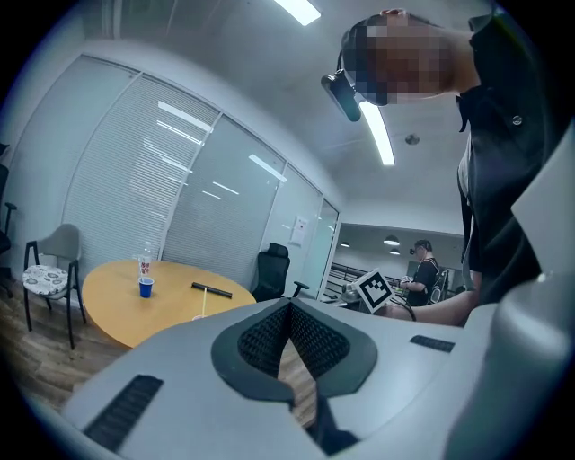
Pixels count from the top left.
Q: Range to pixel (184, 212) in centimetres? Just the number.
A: 113
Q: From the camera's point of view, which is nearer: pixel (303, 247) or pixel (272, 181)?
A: pixel (272, 181)
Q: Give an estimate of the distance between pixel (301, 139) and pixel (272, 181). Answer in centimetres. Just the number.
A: 107
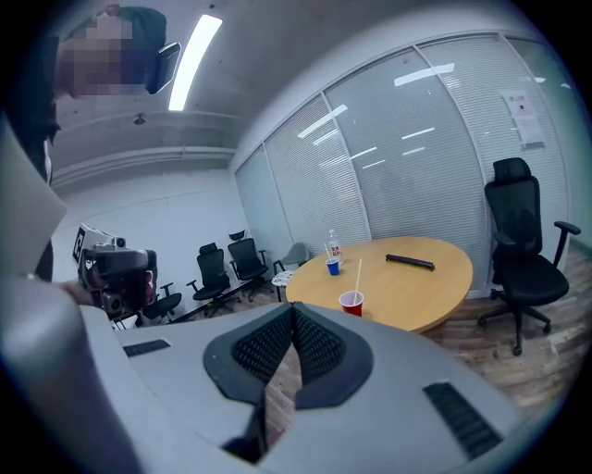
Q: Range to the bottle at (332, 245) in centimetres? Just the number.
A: 84
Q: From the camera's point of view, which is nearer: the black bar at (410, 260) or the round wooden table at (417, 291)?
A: round wooden table
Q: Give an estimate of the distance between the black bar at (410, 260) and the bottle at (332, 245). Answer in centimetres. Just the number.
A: 44
